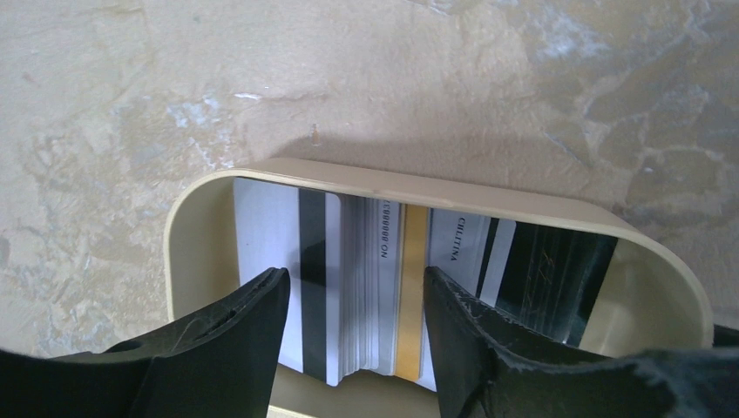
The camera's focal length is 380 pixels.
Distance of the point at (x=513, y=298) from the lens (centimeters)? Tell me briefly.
Somewhere near 14 cm.
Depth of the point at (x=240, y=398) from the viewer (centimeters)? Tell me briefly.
About 9 cm.
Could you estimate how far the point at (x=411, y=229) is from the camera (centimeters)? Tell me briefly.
Somewhere near 15 cm.
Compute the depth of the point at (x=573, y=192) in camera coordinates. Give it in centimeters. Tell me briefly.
Maybe 15 cm.
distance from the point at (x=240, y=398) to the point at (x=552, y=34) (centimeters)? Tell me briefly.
15 cm or so.
